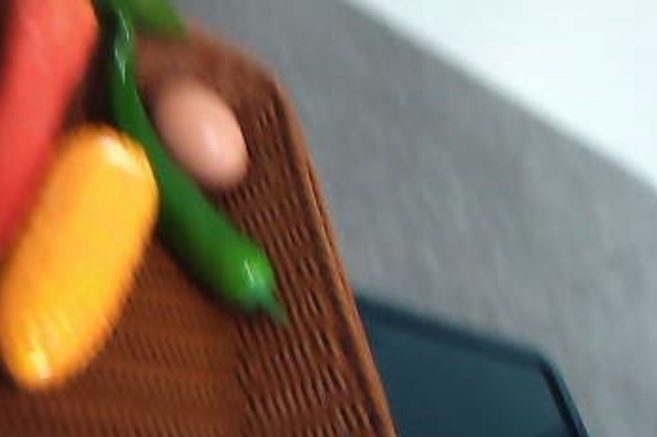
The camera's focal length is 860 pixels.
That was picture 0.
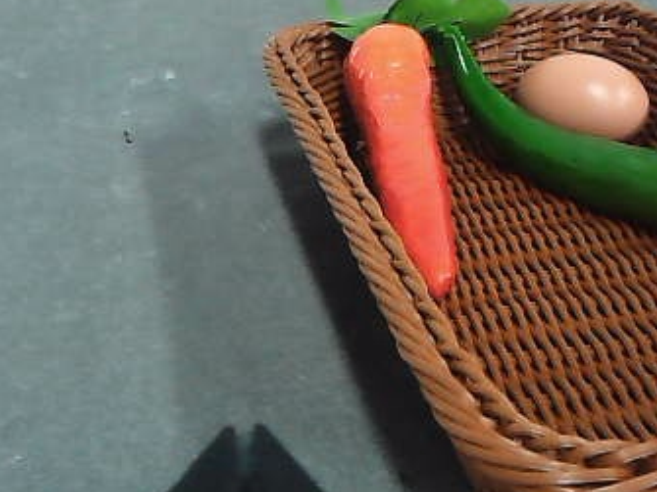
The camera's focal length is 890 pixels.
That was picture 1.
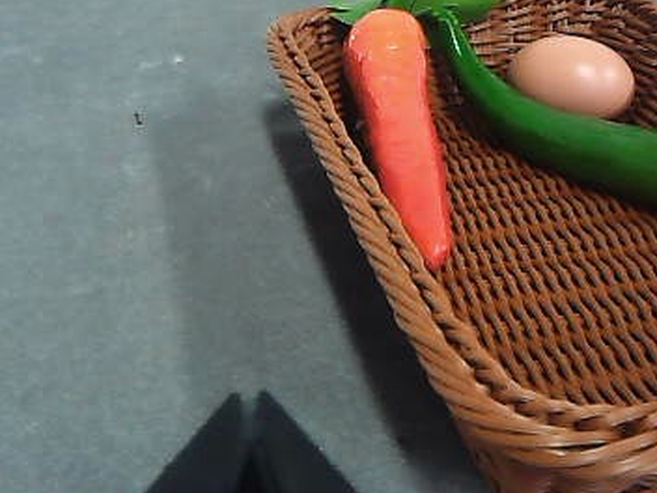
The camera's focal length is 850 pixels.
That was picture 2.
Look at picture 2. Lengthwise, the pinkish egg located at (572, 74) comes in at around 5.9 centimetres.
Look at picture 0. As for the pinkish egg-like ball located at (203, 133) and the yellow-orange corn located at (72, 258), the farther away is the pinkish egg-like ball.
